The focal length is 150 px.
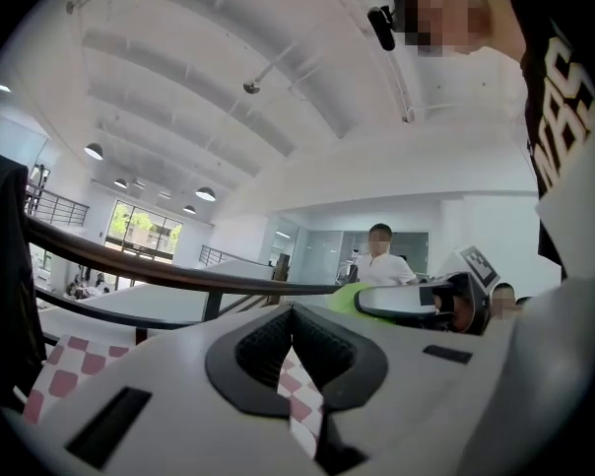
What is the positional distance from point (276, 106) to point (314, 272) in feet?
14.38

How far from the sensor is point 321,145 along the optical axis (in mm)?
2862

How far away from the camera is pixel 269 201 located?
11.650 feet

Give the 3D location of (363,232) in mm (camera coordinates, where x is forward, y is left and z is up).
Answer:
(3943, -1813, 158)

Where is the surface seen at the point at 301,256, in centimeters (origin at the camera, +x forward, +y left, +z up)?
(498.2, -15.0, -63.2)

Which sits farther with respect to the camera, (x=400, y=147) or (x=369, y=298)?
(x=400, y=147)

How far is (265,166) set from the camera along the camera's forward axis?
13.218 feet

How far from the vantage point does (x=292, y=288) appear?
0.91 meters

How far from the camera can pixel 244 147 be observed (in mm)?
3345

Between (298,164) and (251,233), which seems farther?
(251,233)

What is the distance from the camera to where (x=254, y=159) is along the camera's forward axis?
12.418 feet

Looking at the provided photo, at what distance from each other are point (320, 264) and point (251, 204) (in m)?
2.75

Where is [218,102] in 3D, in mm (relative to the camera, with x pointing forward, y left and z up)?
(2055, 1531, 2645)

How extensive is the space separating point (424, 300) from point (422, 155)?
7.772ft

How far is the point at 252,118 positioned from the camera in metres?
2.57

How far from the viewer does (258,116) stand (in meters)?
2.51

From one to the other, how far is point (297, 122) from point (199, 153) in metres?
2.91

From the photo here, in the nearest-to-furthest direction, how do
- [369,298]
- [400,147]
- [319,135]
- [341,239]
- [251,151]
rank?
[369,298] → [400,147] → [319,135] → [251,151] → [341,239]

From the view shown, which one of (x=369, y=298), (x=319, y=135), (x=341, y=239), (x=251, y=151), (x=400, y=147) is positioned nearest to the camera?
(x=369, y=298)

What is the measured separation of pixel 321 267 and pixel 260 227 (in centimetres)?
219.8

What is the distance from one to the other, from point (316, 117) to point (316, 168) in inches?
36.98

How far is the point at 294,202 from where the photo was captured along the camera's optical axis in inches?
116.41

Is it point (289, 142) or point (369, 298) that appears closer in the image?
point (369, 298)
